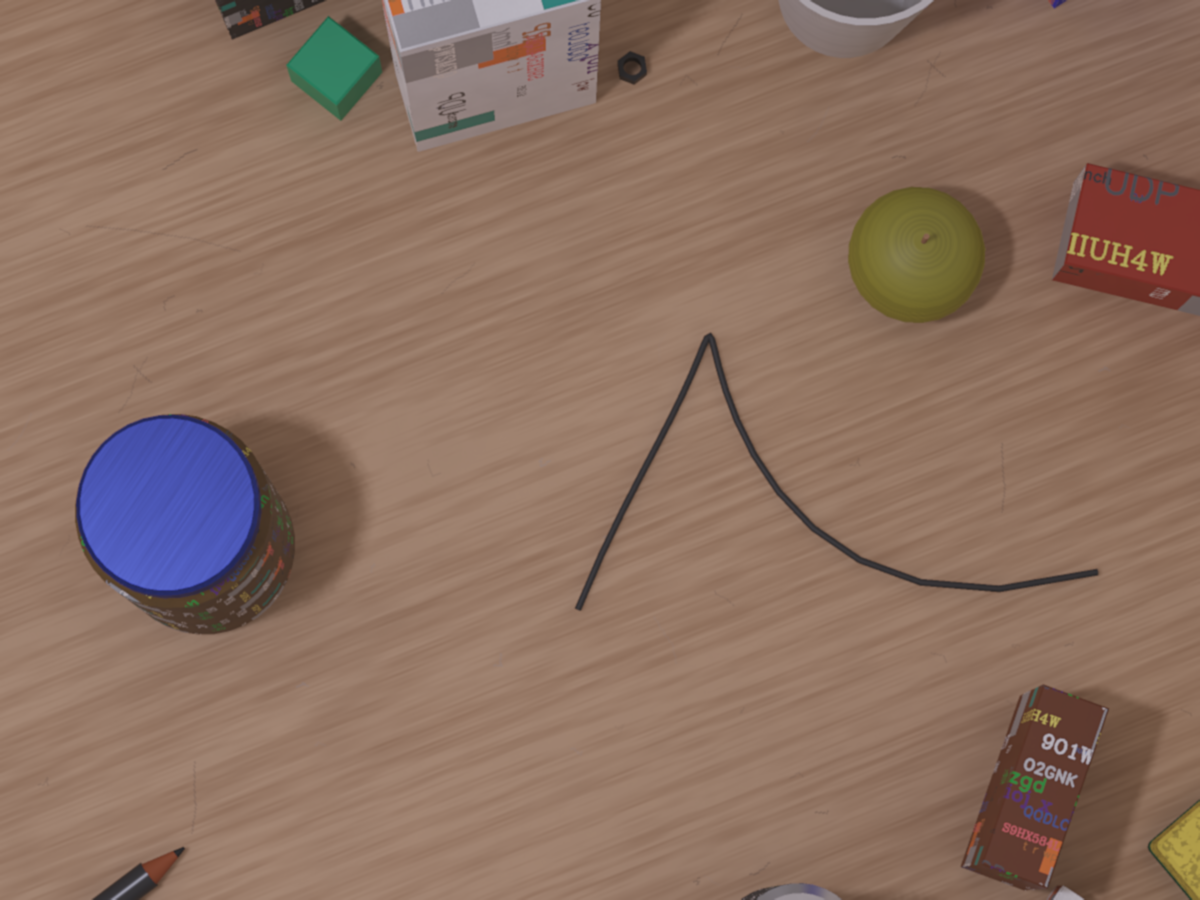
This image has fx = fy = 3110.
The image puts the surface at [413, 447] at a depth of 4.7 feet.
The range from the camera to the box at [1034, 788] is 4.4 feet.
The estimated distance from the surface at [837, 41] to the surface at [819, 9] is 0.2 feet.
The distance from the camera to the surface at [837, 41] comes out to 4.6 feet.
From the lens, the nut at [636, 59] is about 4.8 feet away.
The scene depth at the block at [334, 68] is 4.7 feet.
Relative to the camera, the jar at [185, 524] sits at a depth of 4.2 feet.
